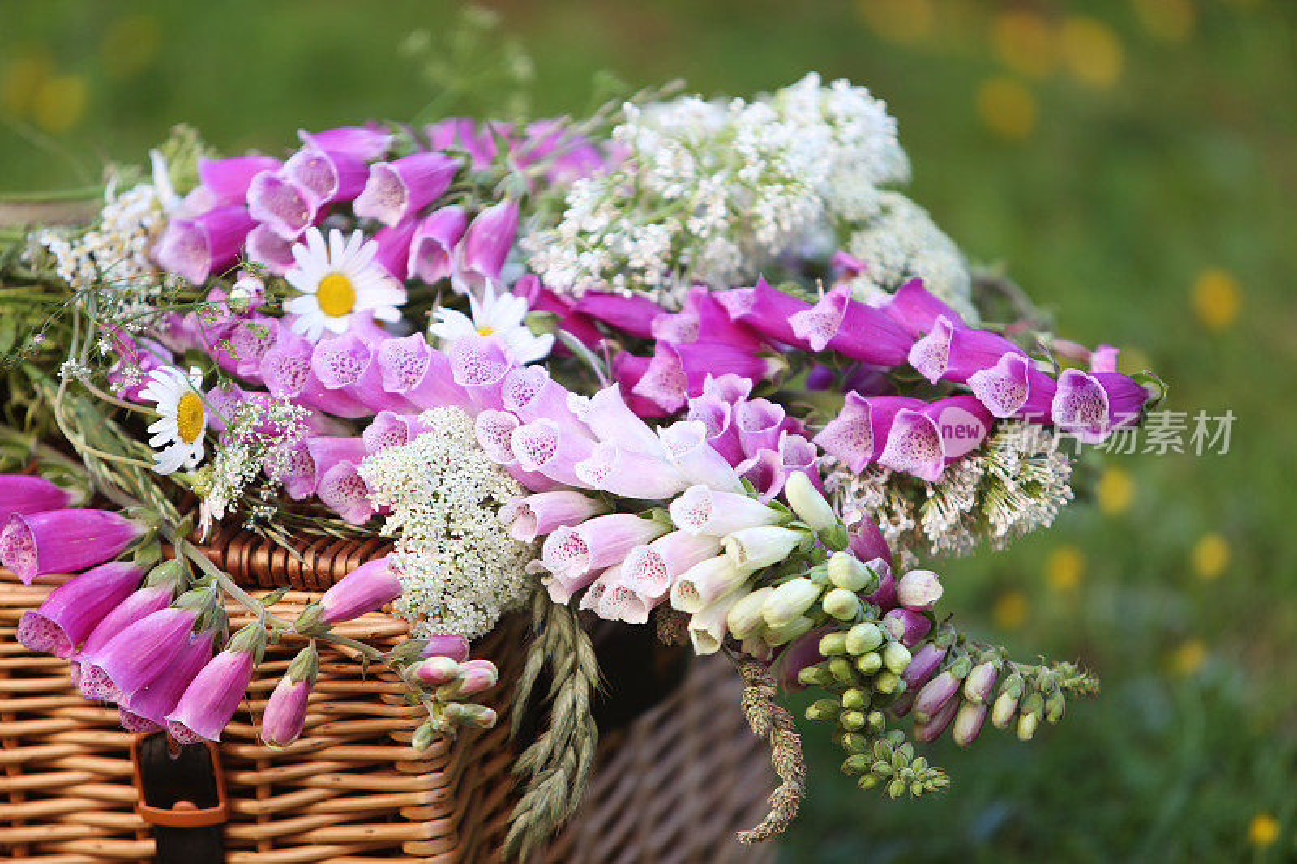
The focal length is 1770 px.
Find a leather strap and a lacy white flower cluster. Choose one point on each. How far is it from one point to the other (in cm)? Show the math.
Leather strap: at (182, 798), depth ≈ 58.9 cm
Lacy white flower cluster: at (722, 192), depth ≈ 64.6 cm
Offset in the image plane ≈ 27.8 cm
Depth offset = 64.6 - 58.9 = 5.7 cm
Distance = sqrt(offset in the image plane^2 + depth offset^2) = sqrt(27.8^2 + 5.7^2) = 28.4 cm
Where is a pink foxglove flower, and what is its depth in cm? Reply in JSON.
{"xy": [77, 608], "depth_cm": 56.1}
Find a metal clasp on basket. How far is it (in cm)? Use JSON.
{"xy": [182, 806], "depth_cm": 58.8}
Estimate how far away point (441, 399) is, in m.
0.588
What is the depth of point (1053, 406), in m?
0.577
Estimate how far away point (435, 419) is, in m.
0.571
